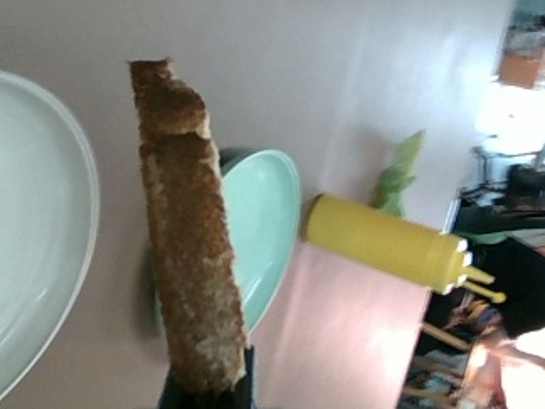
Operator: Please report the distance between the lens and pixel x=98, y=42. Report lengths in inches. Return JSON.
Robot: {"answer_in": 15.1}
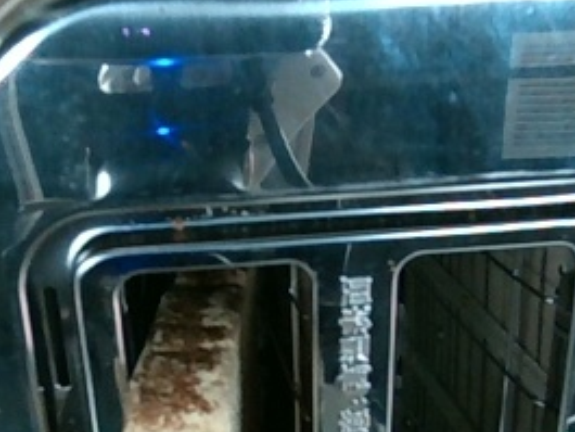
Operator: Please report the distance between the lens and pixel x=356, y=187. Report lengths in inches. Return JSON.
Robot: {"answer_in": 5.9}
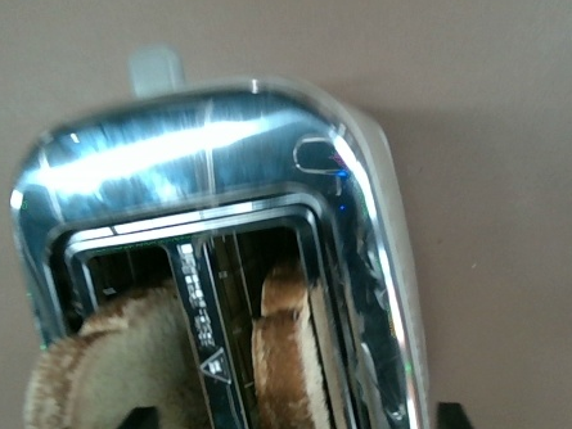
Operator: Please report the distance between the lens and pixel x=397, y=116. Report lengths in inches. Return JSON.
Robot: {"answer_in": 13.4}
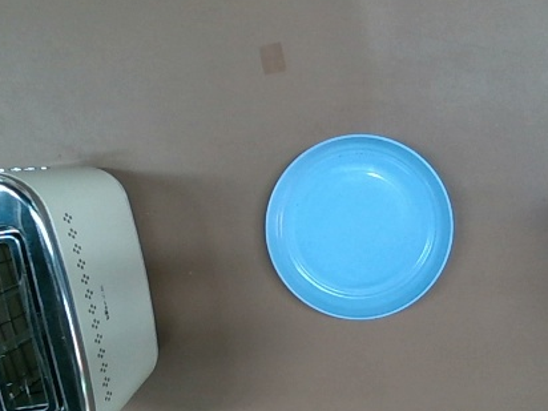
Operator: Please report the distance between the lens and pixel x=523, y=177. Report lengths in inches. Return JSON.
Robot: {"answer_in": 21.1}
